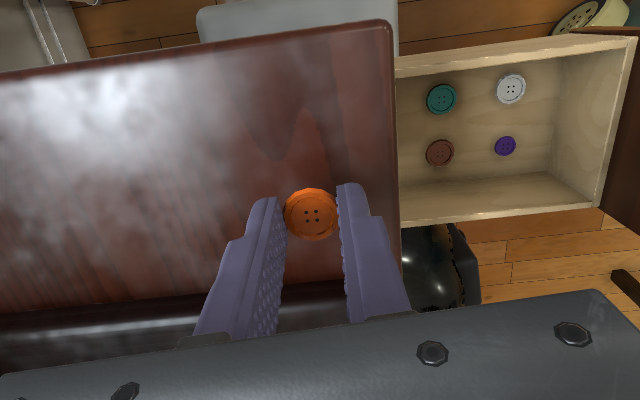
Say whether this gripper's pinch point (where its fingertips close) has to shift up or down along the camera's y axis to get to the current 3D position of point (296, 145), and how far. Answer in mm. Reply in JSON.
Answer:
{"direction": "up", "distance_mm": 30}

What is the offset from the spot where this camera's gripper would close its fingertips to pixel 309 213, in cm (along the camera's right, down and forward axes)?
(-0.1, 0.1, -0.2)

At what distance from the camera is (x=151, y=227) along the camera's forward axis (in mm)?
190

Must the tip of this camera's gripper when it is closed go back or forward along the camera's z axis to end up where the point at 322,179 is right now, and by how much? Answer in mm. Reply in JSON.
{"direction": "forward", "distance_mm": 25}

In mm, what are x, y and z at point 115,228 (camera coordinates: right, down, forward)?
(-107, 15, 190)

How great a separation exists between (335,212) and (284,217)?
0.02 m

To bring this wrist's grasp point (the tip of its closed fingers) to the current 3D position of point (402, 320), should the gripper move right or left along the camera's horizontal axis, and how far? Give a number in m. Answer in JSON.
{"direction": "right", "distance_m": 0.018}

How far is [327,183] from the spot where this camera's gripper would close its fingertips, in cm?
3.0

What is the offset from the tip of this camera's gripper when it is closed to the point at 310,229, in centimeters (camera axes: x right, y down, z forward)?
(0.0, 0.8, 0.1)

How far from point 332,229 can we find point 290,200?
0.071 ft

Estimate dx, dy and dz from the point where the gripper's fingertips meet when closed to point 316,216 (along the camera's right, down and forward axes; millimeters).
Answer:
(2, 2, -2)

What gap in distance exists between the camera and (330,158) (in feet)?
0.57

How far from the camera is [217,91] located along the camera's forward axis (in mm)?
160

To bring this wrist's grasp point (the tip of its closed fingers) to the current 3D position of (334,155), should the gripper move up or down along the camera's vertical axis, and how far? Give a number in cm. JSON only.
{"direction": "up", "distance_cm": 2.6}

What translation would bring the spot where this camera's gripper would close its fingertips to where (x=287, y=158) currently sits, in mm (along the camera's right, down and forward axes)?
(-12, -24, 21)

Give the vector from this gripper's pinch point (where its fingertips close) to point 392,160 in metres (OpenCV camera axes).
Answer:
(0.038, -0.024, 0.022)

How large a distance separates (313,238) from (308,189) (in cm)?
2.2

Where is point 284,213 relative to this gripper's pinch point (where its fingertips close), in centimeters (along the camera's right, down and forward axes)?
(-1.1, 0.1, -0.4)

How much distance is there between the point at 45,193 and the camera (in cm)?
18.1

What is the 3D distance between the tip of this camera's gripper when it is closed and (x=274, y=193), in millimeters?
35
